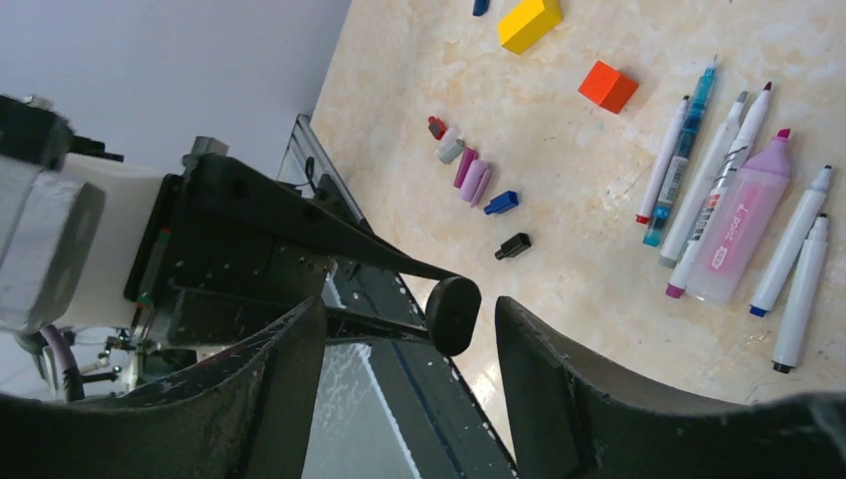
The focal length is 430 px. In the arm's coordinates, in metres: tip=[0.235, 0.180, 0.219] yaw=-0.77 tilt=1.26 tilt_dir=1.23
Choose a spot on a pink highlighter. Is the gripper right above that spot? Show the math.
Pink highlighter: pixel (744, 212)
Going straight down, the gripper lands at: (670, 311)
Offset right in the image ≈ 0.051 m
Offset up in the image ≈ 0.054 m
Image right, in the arm's axes = (cos(yaw), sin(yaw)) = (cos(-0.77), sin(-0.77)) = (0.718, -0.696)
Image up, in the arm's axes = (-sin(yaw), cos(yaw)) = (0.696, 0.718)
Move = offset right × image right + offset up × image up = 0.051 × (0.718, -0.696) + 0.054 × (0.696, 0.718) = (0.074, 0.003) m
Target = tip + move = (0.235, 0.180) + (0.074, 0.003) = (0.309, 0.183) m
Length of the move = √(0.074² + 0.003²) = 0.074 m
Lined up (within 0.02 m)? 0.074 ≥ 0.02, so no
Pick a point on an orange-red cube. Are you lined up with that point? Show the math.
Orange-red cube: pixel (609, 87)
Going straight down, the gripper lands at: (670, 311)
Offset right in the image ≈ -0.014 m
Offset up in the image ≈ 0.154 m
Image right, in the arm's axes = (cos(yaw), sin(yaw)) = (cos(-0.77), sin(-0.77)) = (0.718, -0.696)
Image up, in the arm's axes = (-sin(yaw), cos(yaw)) = (0.696, 0.718)
Move = offset right × image right + offset up × image up = -0.014 × (0.718, -0.696) + 0.154 × (0.696, 0.718) = (0.097, 0.120) m
Target = tip + move = (0.235, 0.180) + (0.097, 0.120) = (0.332, 0.300) m
Length of the move = √(0.097² + 0.120²) = 0.154 m
Lined up (within 0.02 m)? 0.154 ≥ 0.02, so no
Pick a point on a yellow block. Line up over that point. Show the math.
Yellow block: pixel (533, 19)
Going straight down, the gripper lands at: (670, 311)
Offset right in the image ≈ -0.075 m
Offset up in the image ≈ 0.244 m
Image right, in the arm's axes = (cos(yaw), sin(yaw)) = (cos(-0.77), sin(-0.77)) = (0.718, -0.696)
Image up, in the arm's axes = (-sin(yaw), cos(yaw)) = (0.696, 0.718)
Move = offset right × image right + offset up × image up = -0.075 × (0.718, -0.696) + 0.244 × (0.696, 0.718) = (0.116, 0.227) m
Target = tip + move = (0.235, 0.180) + (0.116, 0.227) = (0.351, 0.407) m
Length of the move = √(0.116² + 0.227²) = 0.255 m
Lined up before moving (within 0.02 m)? 0.255 ≥ 0.02, so no
